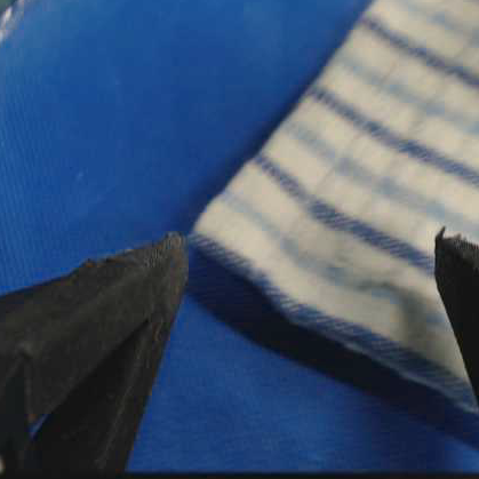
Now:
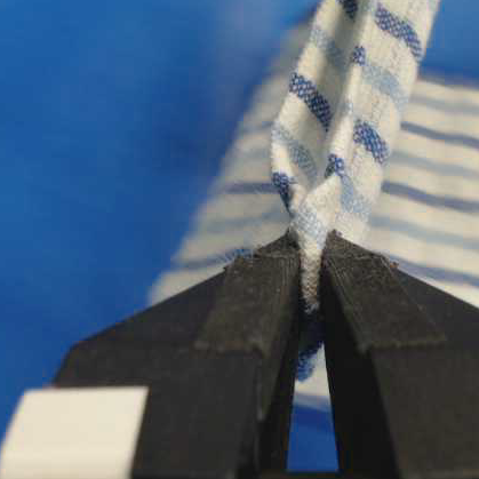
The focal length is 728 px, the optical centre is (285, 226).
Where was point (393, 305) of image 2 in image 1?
on the gripper
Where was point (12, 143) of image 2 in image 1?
[293, 59]
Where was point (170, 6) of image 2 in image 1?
out of view
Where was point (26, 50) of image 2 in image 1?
out of view
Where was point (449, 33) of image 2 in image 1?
out of view
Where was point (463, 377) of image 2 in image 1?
on the gripper
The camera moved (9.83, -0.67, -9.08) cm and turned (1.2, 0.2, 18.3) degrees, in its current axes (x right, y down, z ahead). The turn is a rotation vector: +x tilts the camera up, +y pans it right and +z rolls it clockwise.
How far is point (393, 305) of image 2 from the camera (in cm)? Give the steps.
Same point in image 1: it moves with the camera, so can't triangulate
Estimated depth: about 10.0 cm
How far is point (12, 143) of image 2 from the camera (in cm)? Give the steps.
Same point in image 1: (293, 59)
Lens distortion: small
With the camera's turn undone = (293, 59) rotated by (-1.2, -0.2, -18.3) degrees = (240, 81)
Parallax in x = 240 - 12 = 228 px
Pixels from centre = 240 - 285 = -45 px
Depth = (focal length * move right - pixels from centre * move ahead) / parallax = (728 * 9.83 - (-45) * (-9.08)) / 228 = (7156.24 - 408.6) / 228 = 6747.64 / 228 = 29.6 cm
